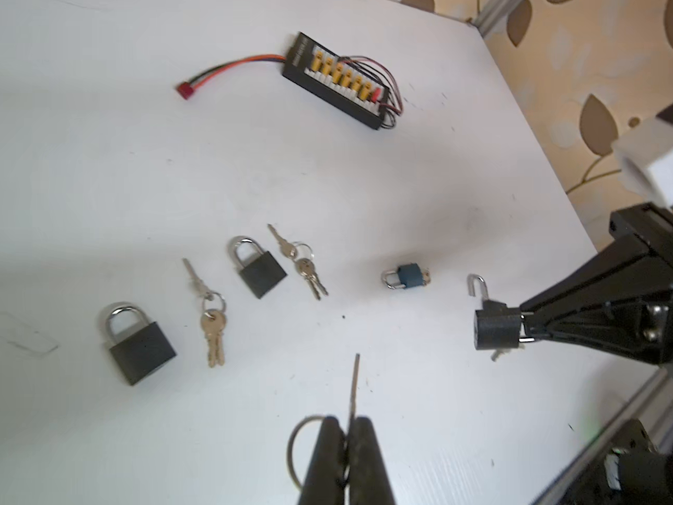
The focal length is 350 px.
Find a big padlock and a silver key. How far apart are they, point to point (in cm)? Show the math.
Big padlock: pixel (142, 351), depth ≈ 24.2 cm
Silver key: pixel (306, 268), depth ≈ 33.5 cm
Difference across the image ≈ 11.2 cm
Depth difference = 33.5 - 24.2 = 9.3 cm
Distance = sqrt(difference across the image^2 + depth difference^2) = sqrt(11.2^2 + 9.3^2) = 14.6 cm
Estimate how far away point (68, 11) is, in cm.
32.7
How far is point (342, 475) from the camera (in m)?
0.074
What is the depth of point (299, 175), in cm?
37.7
